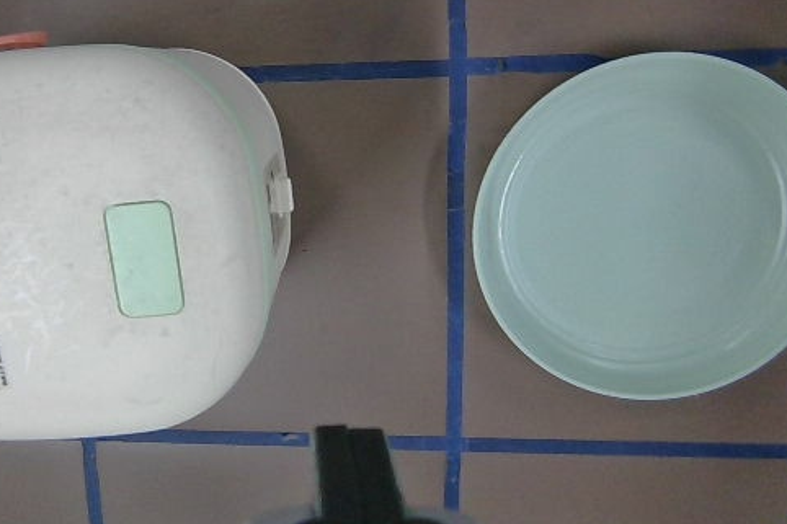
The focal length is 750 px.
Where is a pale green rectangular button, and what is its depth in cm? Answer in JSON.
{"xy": [142, 237], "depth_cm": 28.6}
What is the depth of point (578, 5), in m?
0.427
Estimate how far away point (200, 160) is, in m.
0.283
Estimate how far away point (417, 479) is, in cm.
49.9
